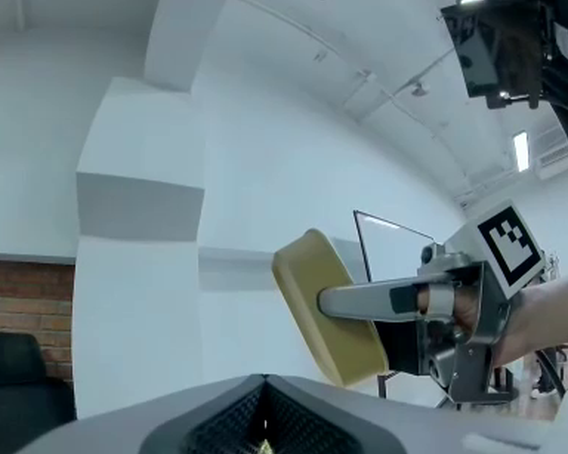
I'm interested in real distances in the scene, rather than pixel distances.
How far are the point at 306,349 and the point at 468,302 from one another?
3.504 ft

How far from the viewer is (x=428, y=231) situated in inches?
88.77

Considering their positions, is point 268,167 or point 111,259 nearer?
point 111,259

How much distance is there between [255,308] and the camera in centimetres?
99.2

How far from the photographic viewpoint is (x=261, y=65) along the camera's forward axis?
1757 mm

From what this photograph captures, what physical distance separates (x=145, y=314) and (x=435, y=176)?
390.0 centimetres

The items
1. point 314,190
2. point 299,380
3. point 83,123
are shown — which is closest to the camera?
point 299,380

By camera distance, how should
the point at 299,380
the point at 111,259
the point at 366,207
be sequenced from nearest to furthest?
the point at 299,380 → the point at 111,259 → the point at 366,207

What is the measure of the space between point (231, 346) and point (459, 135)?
3418mm

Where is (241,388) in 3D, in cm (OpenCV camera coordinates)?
(-1.8, 7.1, 8.2)

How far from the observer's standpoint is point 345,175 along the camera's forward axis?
167.7cm

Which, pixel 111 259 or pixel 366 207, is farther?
pixel 366 207

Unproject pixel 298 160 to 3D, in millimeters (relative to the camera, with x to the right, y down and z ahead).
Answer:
(91, -425, 1426)

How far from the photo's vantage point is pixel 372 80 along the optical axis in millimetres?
1906

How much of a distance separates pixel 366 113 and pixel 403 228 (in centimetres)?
137.4

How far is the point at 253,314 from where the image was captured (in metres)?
0.975

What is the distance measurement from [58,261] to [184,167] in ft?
1.857

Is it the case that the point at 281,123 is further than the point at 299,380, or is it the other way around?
the point at 281,123

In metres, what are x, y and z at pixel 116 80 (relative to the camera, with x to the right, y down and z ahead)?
(-0.665, -0.639, 0.724)

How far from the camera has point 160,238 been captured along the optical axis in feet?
2.399

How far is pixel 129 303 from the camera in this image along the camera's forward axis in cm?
58.3

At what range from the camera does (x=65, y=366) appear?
485 millimetres

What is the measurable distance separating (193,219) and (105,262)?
13.06 inches
